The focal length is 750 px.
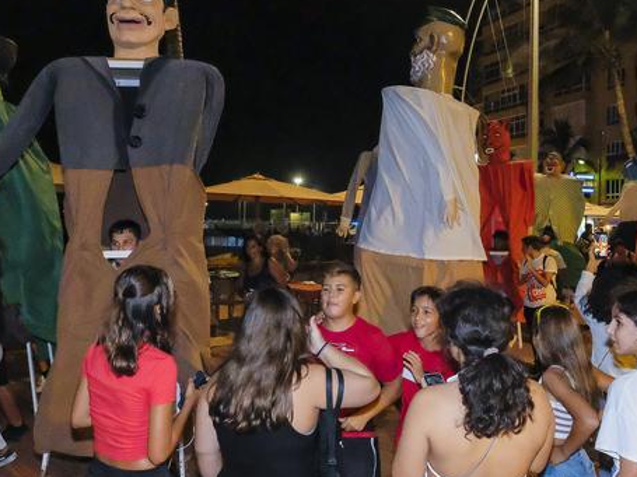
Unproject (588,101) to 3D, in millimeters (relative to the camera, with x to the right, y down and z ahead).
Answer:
(16989, -8674, 45786)

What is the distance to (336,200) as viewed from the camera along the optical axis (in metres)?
15.9

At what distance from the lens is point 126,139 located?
503 centimetres

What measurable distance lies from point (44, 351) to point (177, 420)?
509cm

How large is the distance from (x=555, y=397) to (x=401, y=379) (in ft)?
2.40

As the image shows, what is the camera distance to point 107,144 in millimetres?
5027

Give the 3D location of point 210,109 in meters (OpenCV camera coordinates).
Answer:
(-0.71, -0.86, 5.24)

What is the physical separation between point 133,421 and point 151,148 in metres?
2.44

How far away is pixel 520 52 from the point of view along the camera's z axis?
149 ft

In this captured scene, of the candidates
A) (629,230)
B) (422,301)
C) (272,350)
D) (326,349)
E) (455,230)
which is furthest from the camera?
(629,230)

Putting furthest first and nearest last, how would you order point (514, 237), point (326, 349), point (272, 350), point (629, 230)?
point (629, 230) → point (514, 237) → point (326, 349) → point (272, 350)

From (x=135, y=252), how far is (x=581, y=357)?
2.96 m

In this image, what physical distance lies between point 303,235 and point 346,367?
76.8 ft

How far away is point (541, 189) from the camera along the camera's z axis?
9786 mm

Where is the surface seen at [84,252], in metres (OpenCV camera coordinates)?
(-1.46, 0.09, 4.99)

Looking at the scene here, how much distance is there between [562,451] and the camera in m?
3.03

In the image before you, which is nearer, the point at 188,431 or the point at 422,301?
the point at 422,301

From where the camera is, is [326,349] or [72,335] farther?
[72,335]

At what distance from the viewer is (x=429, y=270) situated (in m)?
4.86

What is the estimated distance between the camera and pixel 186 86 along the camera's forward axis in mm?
5017

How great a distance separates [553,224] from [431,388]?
8.14 m

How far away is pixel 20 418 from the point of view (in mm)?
6988
